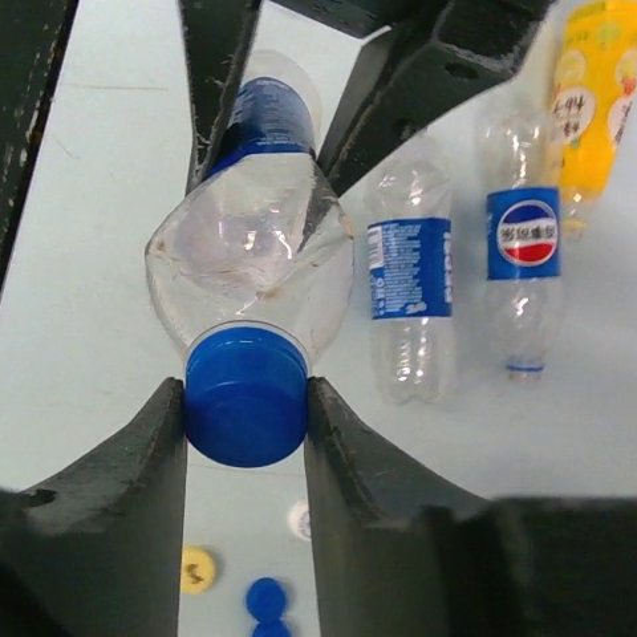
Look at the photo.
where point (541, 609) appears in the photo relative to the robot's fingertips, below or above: Below.
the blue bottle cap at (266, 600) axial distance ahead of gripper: 24 mm.
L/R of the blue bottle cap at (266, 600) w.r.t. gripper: Right.
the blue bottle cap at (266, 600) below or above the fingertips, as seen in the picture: Below.
